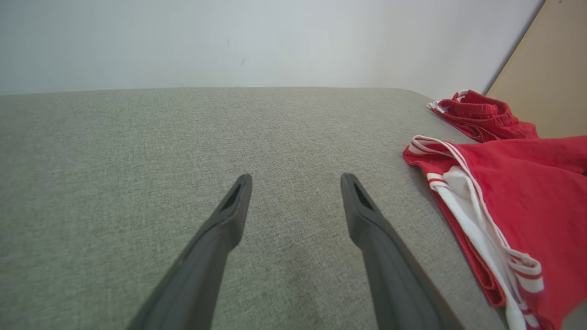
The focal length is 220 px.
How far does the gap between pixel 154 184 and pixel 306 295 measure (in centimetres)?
11.6

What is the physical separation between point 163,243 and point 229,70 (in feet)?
1.470

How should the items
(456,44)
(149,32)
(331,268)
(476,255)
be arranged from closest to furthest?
(331,268)
(476,255)
(149,32)
(456,44)

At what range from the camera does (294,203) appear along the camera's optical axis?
16.5cm

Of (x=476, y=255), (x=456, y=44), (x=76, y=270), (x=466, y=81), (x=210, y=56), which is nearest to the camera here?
(x=76, y=270)

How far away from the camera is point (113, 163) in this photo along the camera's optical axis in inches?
5.85

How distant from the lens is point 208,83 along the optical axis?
469mm

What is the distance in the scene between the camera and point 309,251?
0.138 m

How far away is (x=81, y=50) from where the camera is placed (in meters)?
0.344

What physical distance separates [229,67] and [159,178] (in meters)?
0.401

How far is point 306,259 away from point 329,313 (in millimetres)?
31

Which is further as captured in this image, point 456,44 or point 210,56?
point 456,44

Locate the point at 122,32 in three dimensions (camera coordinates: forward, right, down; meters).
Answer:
(0.356, -0.286, -0.246)

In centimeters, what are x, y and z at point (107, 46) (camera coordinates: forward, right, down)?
(35.7, -31.4, -22.4)

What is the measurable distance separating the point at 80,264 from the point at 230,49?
464 millimetres

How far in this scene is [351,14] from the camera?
51.0 centimetres

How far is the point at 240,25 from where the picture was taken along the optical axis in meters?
0.429

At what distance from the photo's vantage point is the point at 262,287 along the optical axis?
11.5cm

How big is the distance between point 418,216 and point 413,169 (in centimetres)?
6.7

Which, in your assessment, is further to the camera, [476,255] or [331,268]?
[476,255]

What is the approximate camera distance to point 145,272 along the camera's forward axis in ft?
0.345

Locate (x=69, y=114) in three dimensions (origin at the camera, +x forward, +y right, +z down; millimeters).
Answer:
(181, -191, -54)

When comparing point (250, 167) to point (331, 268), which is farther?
point (250, 167)
